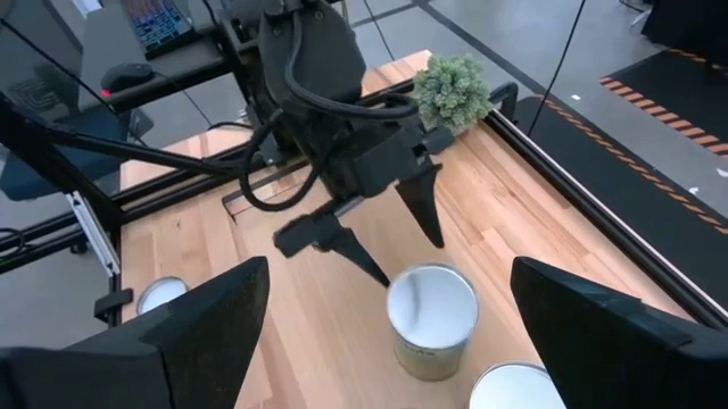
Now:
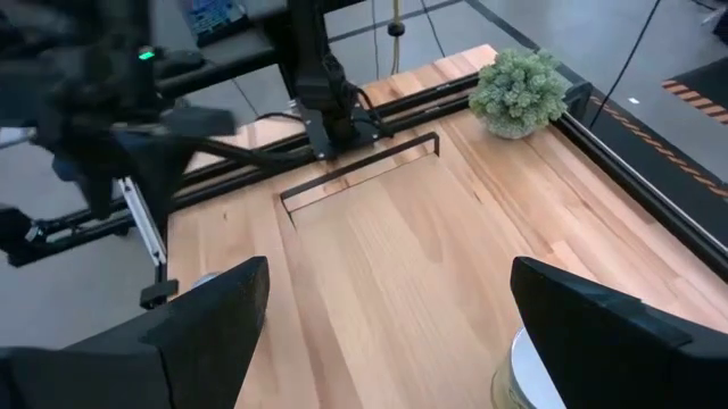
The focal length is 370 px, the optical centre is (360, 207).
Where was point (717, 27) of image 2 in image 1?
[644, 28]
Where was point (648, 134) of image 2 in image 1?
[590, 128]
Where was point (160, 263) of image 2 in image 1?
[114, 273]
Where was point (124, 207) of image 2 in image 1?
[74, 221]
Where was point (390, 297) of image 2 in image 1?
[324, 285]
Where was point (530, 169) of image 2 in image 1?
[464, 164]
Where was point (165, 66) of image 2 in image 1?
[113, 80]
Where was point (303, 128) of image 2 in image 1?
[252, 136]
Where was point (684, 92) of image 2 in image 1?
[619, 88]
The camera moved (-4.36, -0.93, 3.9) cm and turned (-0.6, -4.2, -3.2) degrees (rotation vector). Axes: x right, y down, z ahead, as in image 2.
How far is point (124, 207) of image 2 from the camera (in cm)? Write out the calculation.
Match in image 1: (74, 221)
Lens distortion: small
With the camera's turn undone = (74, 221) rotated by (0.6, 4.2, 3.2) degrees = (115, 202)
Shift in x = 115 − 124 = -9 px, too small to triangulate
Depth by eye ≈ 69.7 cm
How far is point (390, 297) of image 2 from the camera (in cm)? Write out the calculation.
Match in image 1: (324, 285)
Lens distortion: small
With the camera's turn undone = (324, 285) rotated by (0.6, 4.2, 3.2) degrees = (347, 279)
Shift in x = 347 − 390 = -43 px
Pixels from centre = 347 − 360 = -13 px
Depth = (focal length × move right − pixels from centre × move ahead) / shift = (370 × (-4.36) − (-13) × 3.9) / (-43) = (-1613.2 − (-50.7)) / (-43) = -1562.5 / (-43) = 36.3 cm
